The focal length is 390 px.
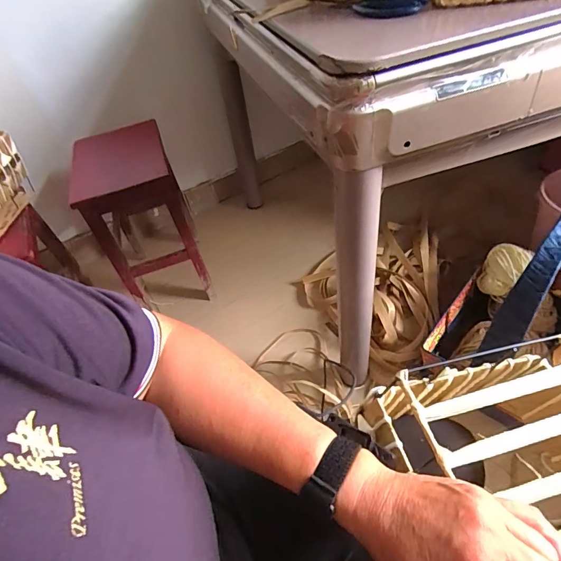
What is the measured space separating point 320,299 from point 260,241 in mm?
468

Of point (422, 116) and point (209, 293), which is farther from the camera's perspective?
point (209, 293)

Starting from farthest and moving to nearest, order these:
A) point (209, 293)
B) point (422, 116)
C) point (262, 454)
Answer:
point (209, 293) → point (422, 116) → point (262, 454)

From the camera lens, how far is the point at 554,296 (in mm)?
1023

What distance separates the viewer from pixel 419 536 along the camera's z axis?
241 mm

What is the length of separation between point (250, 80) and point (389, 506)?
4.562ft

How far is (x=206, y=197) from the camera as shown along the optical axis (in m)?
1.592

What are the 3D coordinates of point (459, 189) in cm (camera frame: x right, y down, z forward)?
(58.7, -29.7, 127.6)

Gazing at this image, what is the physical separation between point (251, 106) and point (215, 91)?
0.526 ft

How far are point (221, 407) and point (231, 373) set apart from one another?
1.18 inches

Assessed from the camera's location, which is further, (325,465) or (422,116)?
(422,116)

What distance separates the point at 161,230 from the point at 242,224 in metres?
0.328

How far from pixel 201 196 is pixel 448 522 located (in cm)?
147.5

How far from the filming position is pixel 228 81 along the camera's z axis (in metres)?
1.294

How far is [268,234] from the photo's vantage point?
1573mm

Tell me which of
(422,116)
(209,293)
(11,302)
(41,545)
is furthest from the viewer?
(209,293)

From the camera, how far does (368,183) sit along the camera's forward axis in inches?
21.00

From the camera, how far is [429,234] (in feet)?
3.924

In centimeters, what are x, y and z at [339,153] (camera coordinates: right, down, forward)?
(7.8, -16.5, 50.7)

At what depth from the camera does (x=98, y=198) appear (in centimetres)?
91.3

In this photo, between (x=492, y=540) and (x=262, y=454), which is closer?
(x=492, y=540)

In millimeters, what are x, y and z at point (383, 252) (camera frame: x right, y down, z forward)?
(329, -90, 1245)

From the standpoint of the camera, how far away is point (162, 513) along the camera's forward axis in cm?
24.4
